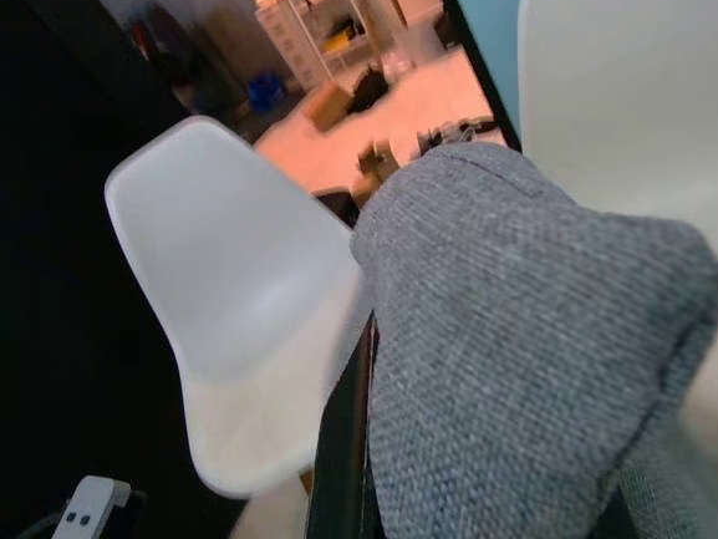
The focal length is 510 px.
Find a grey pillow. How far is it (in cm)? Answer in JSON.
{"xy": [549, 324], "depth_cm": 5.8}
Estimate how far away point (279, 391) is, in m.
0.85
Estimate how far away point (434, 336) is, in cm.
6.2
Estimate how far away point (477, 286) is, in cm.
6.2
